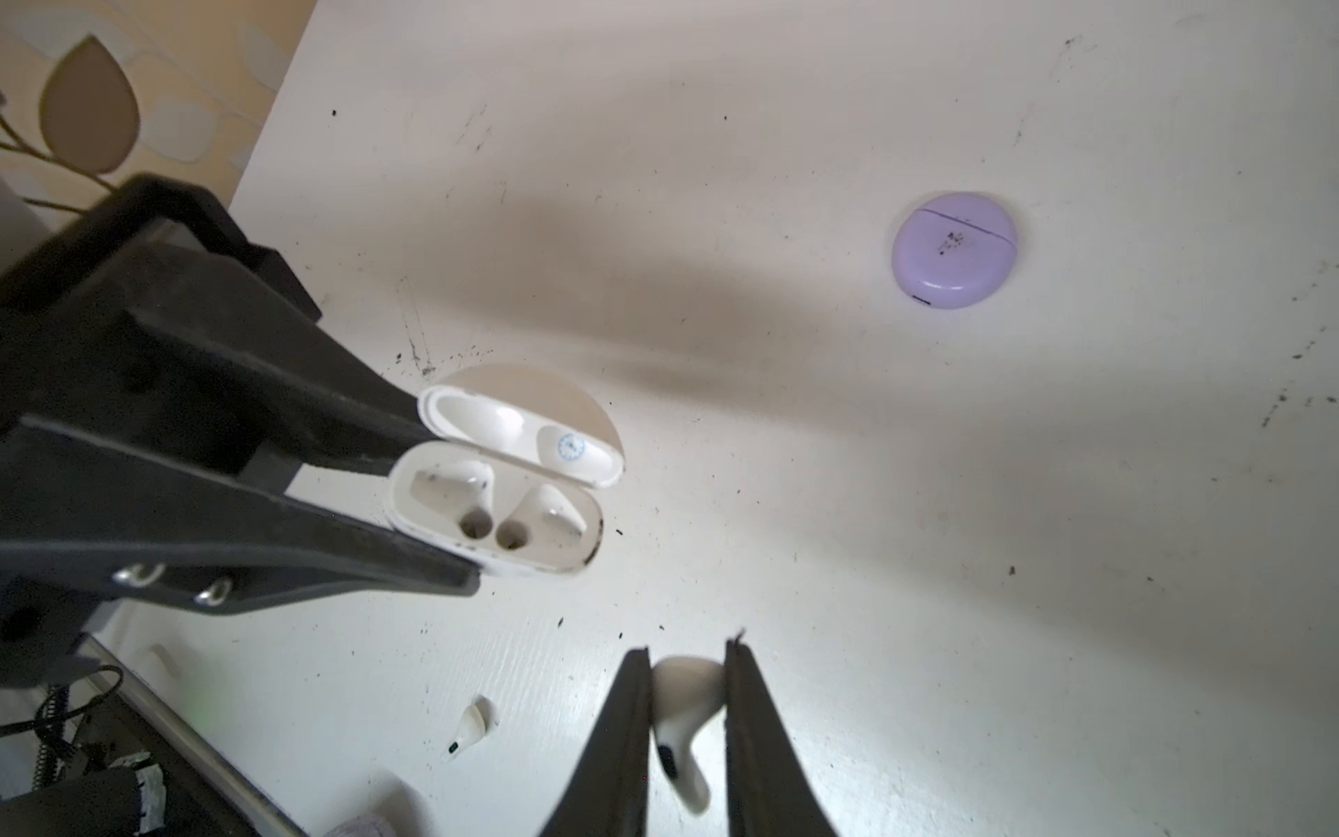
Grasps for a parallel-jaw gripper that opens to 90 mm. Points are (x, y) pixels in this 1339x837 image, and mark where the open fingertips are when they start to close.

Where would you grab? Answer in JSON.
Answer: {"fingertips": [[872, 248], [1037, 278]]}

